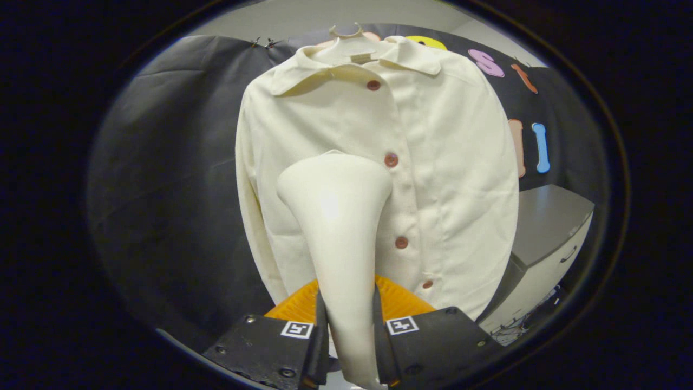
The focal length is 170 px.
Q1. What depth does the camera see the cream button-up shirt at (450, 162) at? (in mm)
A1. 166mm

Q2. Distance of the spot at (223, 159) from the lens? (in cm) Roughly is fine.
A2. 35cm

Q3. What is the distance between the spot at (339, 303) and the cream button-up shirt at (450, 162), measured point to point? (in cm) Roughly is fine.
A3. 18cm

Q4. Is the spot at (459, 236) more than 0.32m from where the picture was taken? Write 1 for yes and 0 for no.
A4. 0

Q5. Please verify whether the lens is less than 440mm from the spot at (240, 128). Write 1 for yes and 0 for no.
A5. 1

